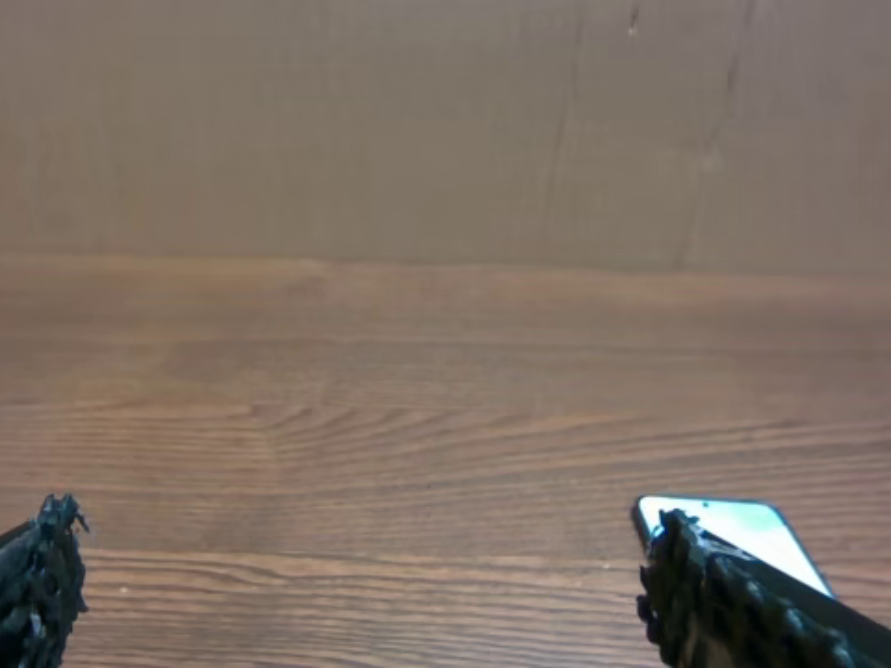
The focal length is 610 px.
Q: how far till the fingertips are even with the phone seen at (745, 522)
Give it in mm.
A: Approx. 167 mm
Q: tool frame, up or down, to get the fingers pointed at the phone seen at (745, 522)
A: Down
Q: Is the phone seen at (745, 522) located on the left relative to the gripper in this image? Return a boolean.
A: False
